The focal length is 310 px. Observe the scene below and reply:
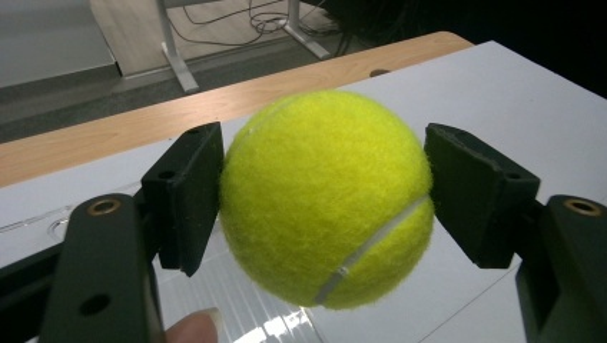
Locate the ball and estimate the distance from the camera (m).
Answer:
(327,196), 0.065 m

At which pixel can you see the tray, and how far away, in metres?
[235,303], 0.233 metres

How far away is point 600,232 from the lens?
6.1 cm

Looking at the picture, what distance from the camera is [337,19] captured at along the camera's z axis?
2.164m

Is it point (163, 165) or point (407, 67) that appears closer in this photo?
point (163, 165)

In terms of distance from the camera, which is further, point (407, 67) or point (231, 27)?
point (231, 27)

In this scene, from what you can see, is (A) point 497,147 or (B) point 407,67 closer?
(A) point 497,147

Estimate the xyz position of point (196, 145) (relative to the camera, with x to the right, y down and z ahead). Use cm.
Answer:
(-3.0, -0.7, 8.6)

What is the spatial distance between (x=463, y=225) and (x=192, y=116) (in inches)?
15.57

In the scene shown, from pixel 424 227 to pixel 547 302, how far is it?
0.028 meters

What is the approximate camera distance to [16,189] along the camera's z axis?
0.983ft

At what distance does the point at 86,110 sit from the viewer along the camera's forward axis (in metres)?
1.419

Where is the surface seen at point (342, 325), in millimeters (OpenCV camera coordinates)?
(29, 114, 230)

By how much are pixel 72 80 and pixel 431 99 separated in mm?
1781

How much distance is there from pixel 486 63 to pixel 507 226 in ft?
1.838

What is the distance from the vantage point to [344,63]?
53.8 centimetres

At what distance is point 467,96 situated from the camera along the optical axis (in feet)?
1.490

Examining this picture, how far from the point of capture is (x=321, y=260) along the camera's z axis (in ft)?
0.222

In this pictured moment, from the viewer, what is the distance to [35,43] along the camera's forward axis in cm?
141.1
